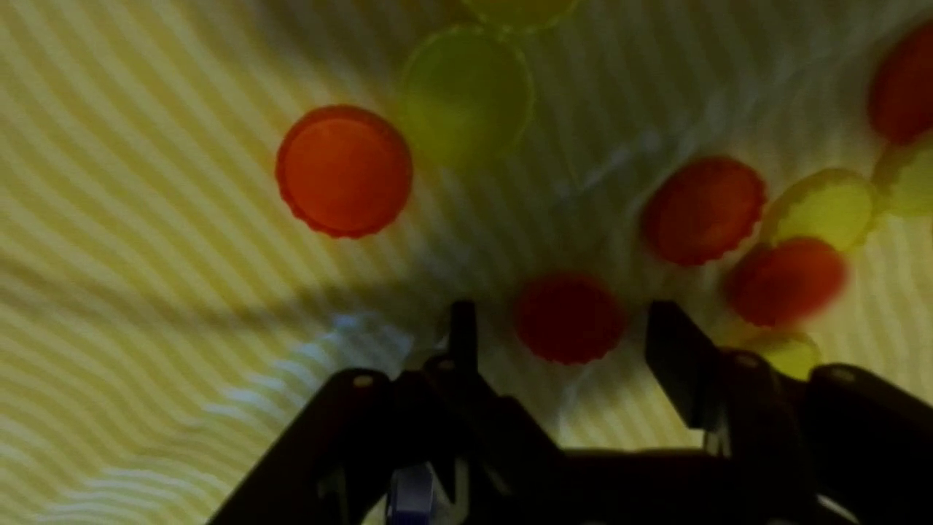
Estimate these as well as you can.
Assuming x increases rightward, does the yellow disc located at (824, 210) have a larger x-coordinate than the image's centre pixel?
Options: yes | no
yes
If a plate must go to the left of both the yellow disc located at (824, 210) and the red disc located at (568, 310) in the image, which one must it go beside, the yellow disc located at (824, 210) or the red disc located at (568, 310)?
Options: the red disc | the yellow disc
the red disc
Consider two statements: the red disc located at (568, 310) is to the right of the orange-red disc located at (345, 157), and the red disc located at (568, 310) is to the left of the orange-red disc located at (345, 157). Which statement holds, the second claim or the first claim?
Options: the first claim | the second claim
the first claim
